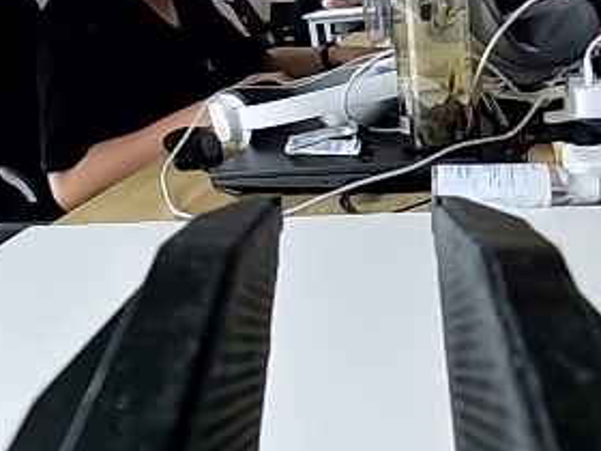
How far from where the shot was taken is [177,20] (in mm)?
1164

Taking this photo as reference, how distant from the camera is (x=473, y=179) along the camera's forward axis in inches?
19.49

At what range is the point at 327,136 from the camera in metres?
0.65

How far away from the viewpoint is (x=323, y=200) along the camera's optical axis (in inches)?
23.08

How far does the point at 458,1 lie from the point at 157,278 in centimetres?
53.4

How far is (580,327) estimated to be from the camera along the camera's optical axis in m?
0.06

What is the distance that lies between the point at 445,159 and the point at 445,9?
5.16 inches

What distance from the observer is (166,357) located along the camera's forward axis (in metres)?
0.06

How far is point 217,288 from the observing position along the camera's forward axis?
0.07 meters

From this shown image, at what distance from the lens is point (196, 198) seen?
654 mm

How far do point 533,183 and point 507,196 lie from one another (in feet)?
0.07

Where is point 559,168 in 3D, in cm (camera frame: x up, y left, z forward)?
(4.9, -22.1, 53.6)

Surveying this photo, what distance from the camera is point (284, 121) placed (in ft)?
2.27

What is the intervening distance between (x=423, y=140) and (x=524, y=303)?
0.54m

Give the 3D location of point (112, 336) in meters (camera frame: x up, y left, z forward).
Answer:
(-0.011, 0.018, 0.066)

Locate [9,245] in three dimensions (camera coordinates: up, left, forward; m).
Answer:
(-0.016, 0.244, 0.579)
